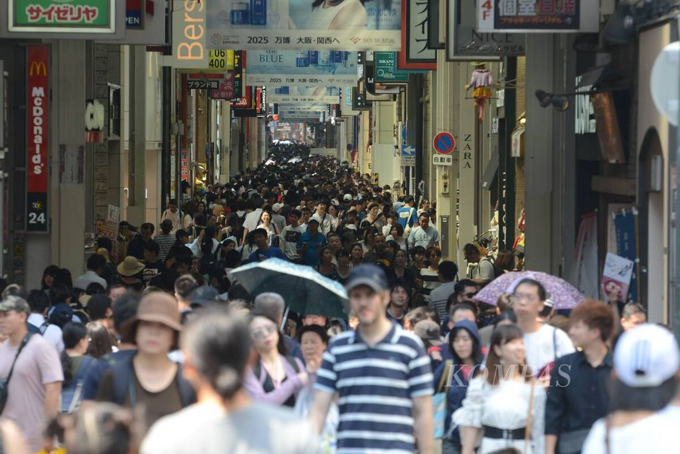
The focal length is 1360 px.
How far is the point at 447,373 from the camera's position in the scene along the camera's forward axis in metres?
8.36

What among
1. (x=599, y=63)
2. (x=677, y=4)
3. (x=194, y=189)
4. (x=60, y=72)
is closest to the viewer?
(x=677, y=4)

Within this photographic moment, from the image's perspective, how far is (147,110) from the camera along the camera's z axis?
3081 centimetres

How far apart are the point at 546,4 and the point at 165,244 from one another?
27.3ft

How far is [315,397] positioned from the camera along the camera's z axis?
6484 millimetres

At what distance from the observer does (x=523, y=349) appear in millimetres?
7191

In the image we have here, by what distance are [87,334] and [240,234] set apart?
13316 mm

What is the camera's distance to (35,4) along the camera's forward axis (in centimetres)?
1412

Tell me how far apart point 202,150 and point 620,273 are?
3923 centimetres

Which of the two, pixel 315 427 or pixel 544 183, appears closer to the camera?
pixel 315 427

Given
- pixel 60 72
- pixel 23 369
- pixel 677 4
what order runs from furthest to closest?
pixel 60 72, pixel 677 4, pixel 23 369

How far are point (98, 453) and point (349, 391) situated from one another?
246 cm

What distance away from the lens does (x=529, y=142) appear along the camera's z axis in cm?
1631

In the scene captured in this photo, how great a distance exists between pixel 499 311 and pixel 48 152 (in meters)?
8.13

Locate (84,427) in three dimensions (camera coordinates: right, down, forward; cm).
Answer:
(-76, 59, 404)

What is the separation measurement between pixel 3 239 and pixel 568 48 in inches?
279

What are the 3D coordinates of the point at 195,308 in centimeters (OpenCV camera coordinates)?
(-100, 57, 945)

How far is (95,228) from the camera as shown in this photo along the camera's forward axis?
75.8 ft

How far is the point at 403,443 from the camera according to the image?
6.28m

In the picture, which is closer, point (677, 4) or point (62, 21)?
point (677, 4)

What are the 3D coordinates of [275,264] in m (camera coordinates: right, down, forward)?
(-0.48, 0.28, 10.17)

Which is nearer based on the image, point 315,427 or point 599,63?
point 315,427

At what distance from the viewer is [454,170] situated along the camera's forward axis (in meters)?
29.1
